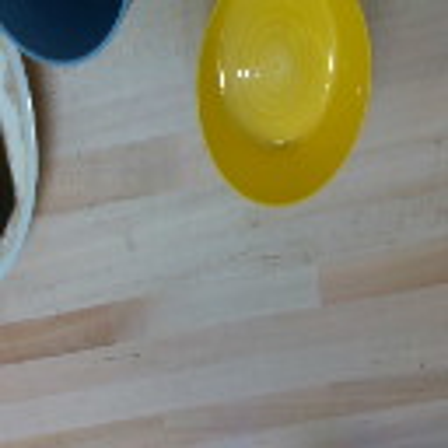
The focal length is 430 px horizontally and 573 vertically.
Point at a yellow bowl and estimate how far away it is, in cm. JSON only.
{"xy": [285, 85], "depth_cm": 32.1}
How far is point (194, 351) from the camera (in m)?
0.40
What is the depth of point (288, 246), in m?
0.36
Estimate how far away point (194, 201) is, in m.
0.35
